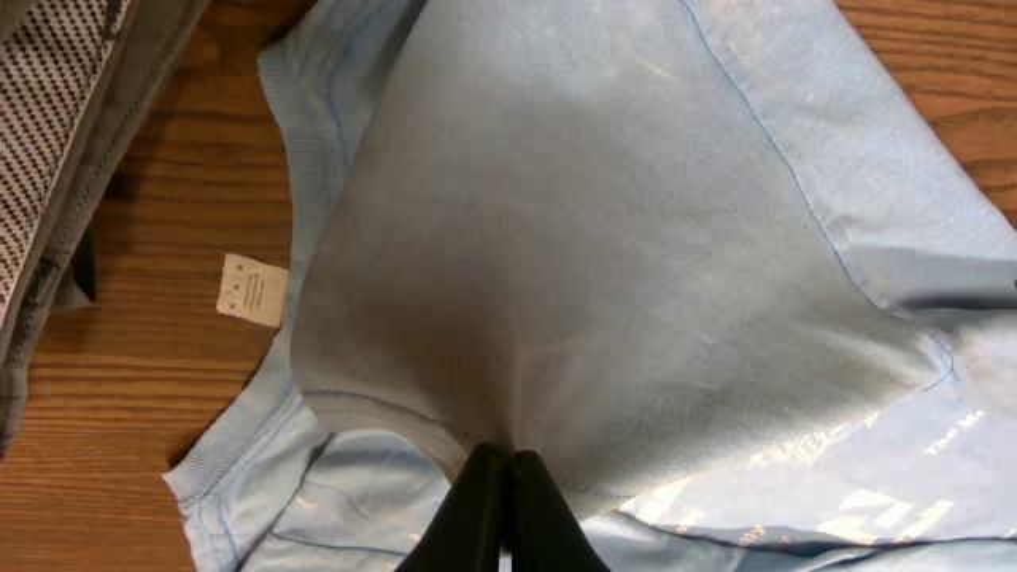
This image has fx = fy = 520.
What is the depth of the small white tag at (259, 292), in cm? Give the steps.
Real span ≈ 2.3 cm
Edge pixels: (221, 282), (283, 299)
Span in pixels = √((283 − 221)² + (299 − 282)²) = 64 px
Distance from the camera = focal length × real span ÷ span in pixels = 520 × 2.3 ÷ 64 = 18.7 cm
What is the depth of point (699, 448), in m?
0.231
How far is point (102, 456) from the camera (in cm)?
22.9
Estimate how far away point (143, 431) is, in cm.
22.4
